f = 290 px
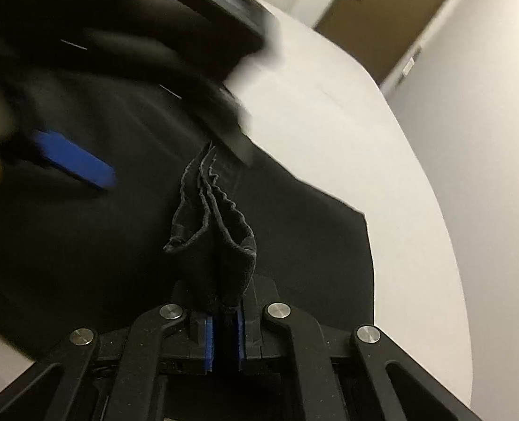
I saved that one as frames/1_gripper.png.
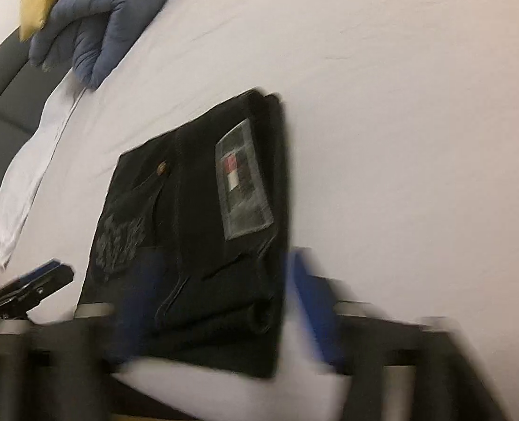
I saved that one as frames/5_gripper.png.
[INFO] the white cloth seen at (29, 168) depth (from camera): 3 feet
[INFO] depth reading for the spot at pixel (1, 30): 4 feet
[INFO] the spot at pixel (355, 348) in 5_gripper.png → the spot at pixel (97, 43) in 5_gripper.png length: 4 feet
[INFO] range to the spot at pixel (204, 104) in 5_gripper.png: 1 foot
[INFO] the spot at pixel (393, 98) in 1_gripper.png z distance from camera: 8 feet
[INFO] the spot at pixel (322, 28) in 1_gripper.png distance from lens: 7 feet
